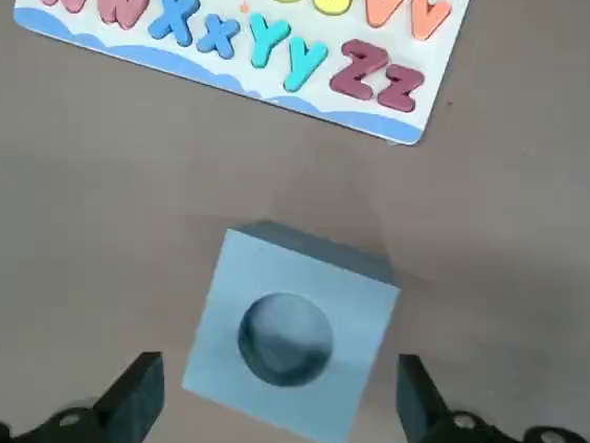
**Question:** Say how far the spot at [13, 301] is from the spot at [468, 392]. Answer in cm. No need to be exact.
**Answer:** I get 34 centimeters.

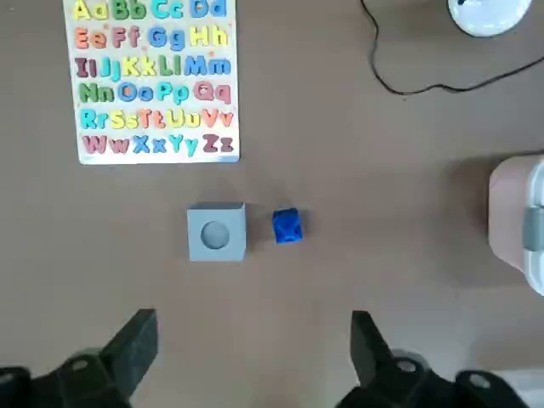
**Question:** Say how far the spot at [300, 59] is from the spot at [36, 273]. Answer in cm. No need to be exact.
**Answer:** I get 66 centimeters.

